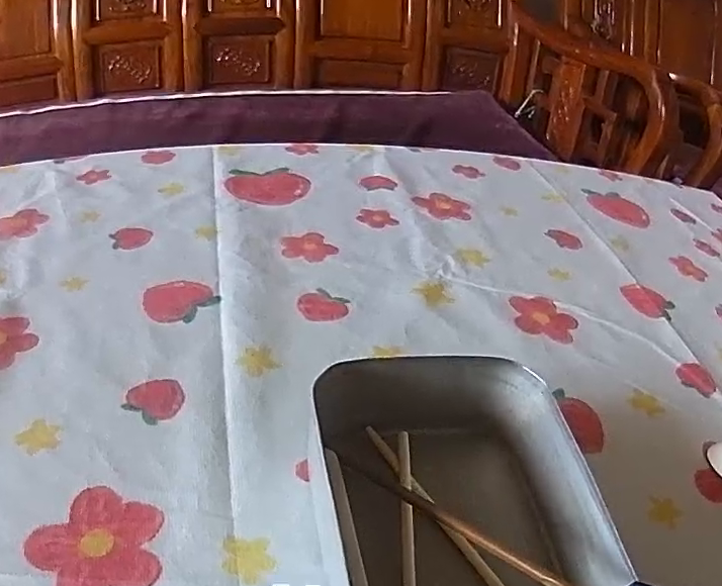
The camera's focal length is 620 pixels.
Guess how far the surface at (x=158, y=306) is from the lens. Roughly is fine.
0.40 m, roughly.
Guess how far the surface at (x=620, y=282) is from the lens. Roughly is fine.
0.52 m, roughly.
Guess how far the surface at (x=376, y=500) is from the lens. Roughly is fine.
0.29 m, roughly.
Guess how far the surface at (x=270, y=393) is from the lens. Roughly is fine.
0.35 m, roughly.
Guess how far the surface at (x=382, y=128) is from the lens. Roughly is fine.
1.04 m, roughly.
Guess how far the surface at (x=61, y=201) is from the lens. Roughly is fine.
0.53 m, roughly.
